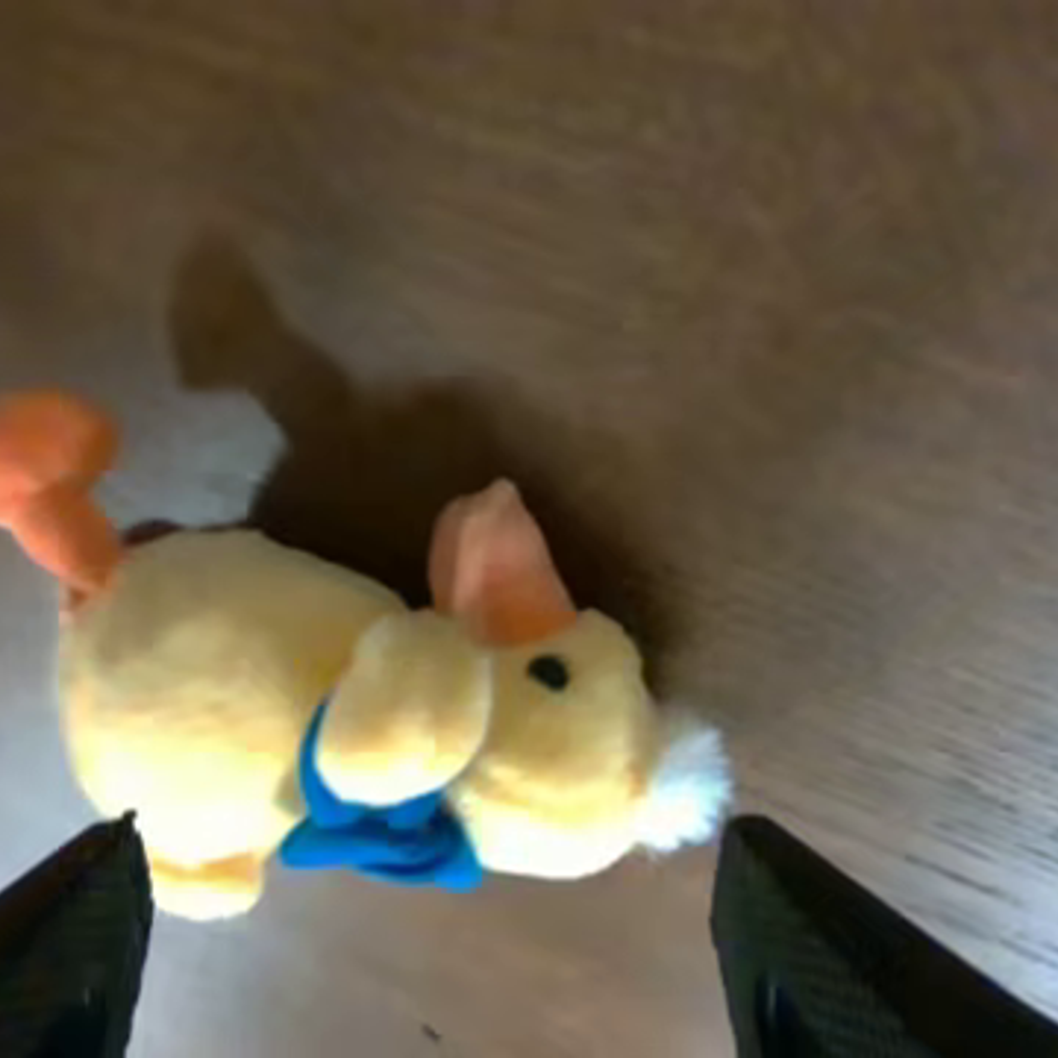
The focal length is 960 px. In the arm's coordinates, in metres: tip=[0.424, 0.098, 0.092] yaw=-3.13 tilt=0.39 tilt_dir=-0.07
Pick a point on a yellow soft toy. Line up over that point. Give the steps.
Yellow soft toy: pixel (562, 777)
Spot straight below the gripper: (635, 509)
Offset right in the picture ≈ 0.000 m
Offset up in the picture ≈ -0.031 m
Picture right, in the arm's axes = (cos(yaw), sin(yaw)) = (cos(-3.13), sin(-3.13)) = (-1.000, -0.012)
Picture up, in the arm's axes = (-sin(yaw), cos(yaw)) = (0.012, -1.000)
Move = offset right × picture right + offset up × picture up = 0.000 × (-1.000, -0.012) + (-0.031) × (0.012, -1.000) = (0.000, 0.031) m
Target = tip + move = (0.424, 0.098) + (0.000, 0.031) = (0.424, 0.129) m
Distance to move = √(0.000² + 0.031²) = 0.031 m
Lined up before moving (within 0.02 m)? 0.031 ≥ 0.02, so no
